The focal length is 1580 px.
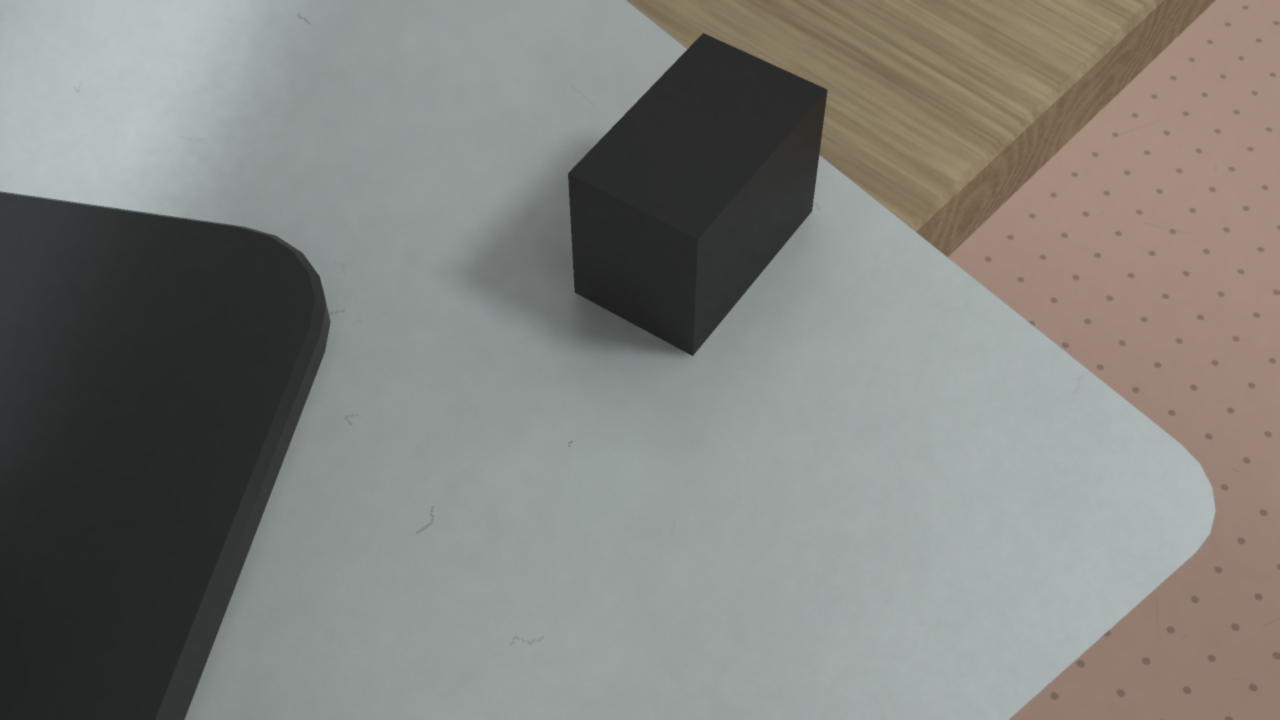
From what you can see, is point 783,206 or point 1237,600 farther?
point 1237,600

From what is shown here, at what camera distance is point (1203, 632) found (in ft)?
3.46

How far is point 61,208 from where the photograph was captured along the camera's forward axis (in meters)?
0.35

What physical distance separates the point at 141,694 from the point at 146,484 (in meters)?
0.04

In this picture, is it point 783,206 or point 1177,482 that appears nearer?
point 1177,482

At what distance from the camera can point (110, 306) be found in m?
0.33

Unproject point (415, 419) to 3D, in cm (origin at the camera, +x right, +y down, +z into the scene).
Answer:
(-4.6, 1.2, 32.6)

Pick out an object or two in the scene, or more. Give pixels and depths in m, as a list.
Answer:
- block (695, 191): 0.313 m

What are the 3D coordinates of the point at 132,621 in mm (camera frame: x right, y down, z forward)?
(-92, 47, 288)

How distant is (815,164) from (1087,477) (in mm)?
89

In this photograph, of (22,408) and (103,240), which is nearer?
(22,408)

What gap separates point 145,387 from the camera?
1.046 feet

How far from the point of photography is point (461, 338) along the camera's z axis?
13.33 inches

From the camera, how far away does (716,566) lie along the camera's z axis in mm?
306

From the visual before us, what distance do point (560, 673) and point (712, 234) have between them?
0.293ft

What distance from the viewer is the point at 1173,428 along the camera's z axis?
1153 mm

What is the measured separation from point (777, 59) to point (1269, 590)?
2.696ft

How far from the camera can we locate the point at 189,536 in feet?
0.98
